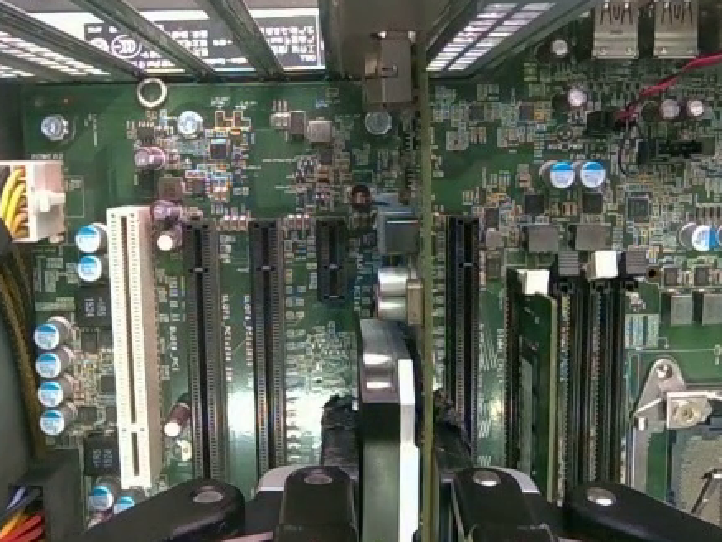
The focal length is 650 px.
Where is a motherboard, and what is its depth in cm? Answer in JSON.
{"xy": [278, 251], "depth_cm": 20.6}
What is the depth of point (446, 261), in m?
0.206
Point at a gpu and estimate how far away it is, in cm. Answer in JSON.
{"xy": [390, 450], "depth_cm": 12.9}
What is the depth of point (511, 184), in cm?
20.6
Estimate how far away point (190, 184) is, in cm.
20.4
